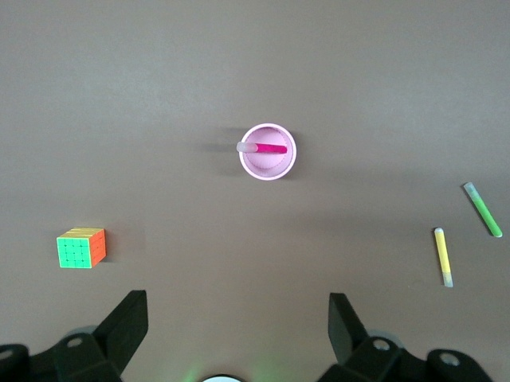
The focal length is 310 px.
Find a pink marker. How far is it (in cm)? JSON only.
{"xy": [243, 146], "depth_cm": 47.6}
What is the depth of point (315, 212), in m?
0.610
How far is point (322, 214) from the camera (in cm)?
61.1
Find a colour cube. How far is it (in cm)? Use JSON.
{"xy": [82, 246], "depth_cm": 56.0}
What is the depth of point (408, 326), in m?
0.666
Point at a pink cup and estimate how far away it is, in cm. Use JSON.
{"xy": [264, 166], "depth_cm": 58.5}
